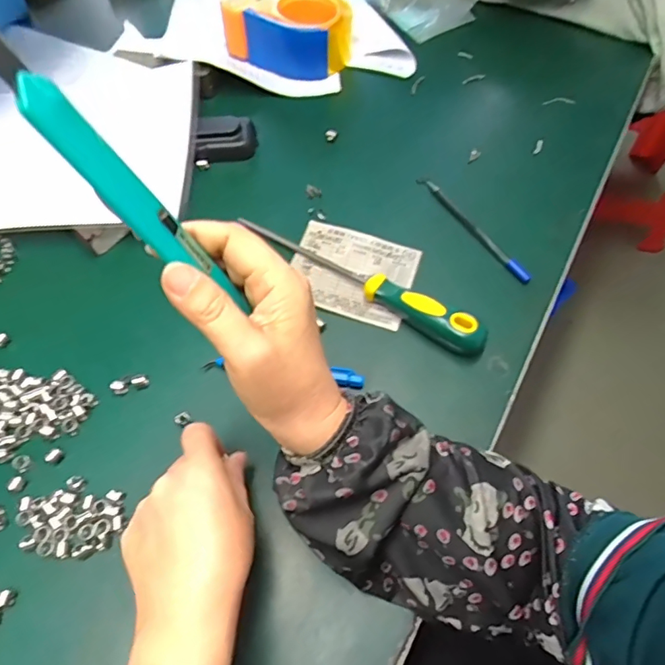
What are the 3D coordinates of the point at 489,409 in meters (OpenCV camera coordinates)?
(0.123, 0.060, 0.376)

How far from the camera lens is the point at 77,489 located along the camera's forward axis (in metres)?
0.341

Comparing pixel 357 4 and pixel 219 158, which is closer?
pixel 219 158

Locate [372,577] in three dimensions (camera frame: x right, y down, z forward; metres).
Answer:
(0.025, 0.155, 0.304)

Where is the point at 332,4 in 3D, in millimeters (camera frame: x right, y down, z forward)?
(0, -390, 580)

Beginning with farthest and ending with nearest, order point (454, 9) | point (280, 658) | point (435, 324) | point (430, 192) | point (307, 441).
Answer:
point (454, 9) → point (430, 192) → point (435, 324) → point (280, 658) → point (307, 441)

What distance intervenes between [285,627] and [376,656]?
0.059 meters

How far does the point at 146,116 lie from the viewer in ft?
1.715

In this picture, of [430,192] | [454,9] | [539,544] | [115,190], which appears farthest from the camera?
[454,9]

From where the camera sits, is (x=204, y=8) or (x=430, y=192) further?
(x=204, y=8)

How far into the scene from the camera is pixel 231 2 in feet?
1.913

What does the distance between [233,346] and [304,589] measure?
192 millimetres

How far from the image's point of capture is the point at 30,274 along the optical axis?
447 mm

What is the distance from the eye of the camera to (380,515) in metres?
0.253

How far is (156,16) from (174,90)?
29.9 cm

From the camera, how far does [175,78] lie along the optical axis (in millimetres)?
532

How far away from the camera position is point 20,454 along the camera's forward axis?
0.355 metres

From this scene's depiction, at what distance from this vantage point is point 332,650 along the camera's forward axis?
0.970 feet

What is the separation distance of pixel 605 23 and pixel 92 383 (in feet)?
2.501

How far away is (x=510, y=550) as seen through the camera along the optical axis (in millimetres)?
268

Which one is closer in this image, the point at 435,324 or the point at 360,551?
the point at 360,551

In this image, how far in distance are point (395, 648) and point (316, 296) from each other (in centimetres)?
26.5

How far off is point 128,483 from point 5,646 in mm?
115
